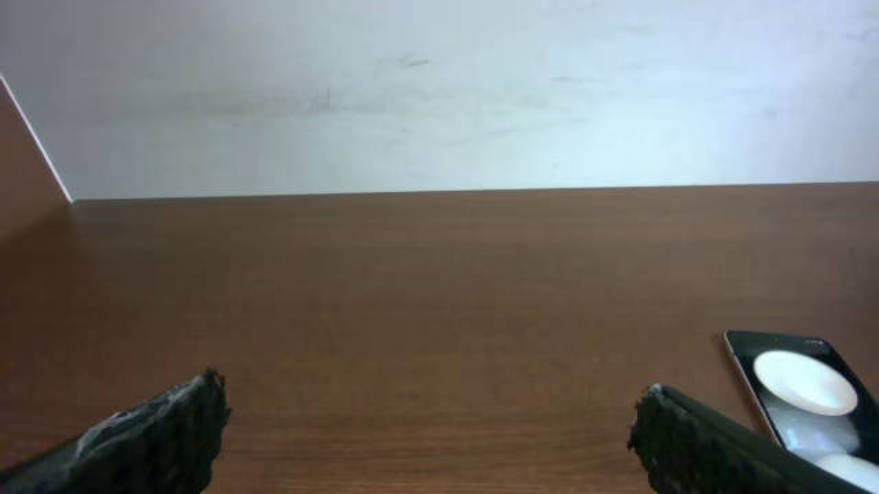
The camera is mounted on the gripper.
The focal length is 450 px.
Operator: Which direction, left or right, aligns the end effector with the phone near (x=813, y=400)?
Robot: Confirmed: right.
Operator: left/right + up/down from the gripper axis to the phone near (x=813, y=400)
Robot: You'd move 24.5 centimeters to the right and 14.5 centimeters down.
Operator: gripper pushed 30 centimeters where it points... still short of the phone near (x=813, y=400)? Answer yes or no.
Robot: no
